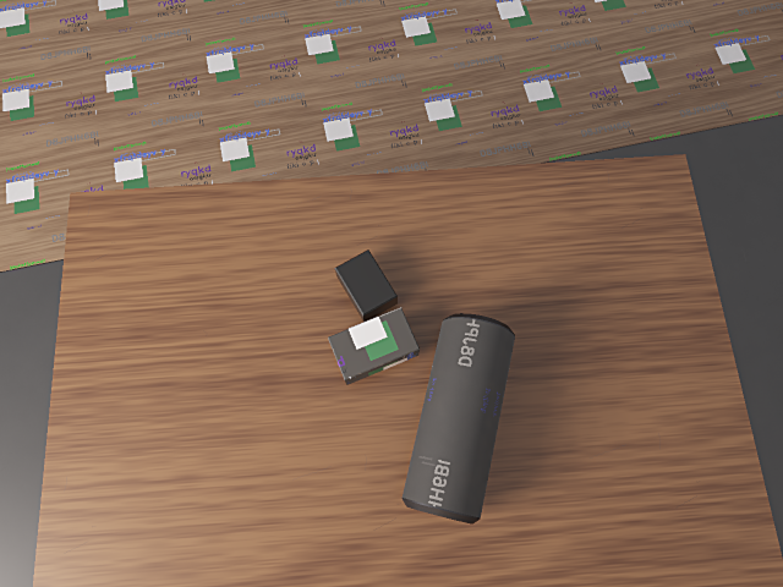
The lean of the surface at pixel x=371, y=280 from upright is 90°.
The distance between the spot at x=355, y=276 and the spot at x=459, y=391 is 0.12 meters.
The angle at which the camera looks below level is 73°.
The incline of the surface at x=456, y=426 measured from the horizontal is 6°.
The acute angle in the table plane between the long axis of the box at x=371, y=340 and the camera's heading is 67°.
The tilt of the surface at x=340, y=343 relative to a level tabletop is 0°.
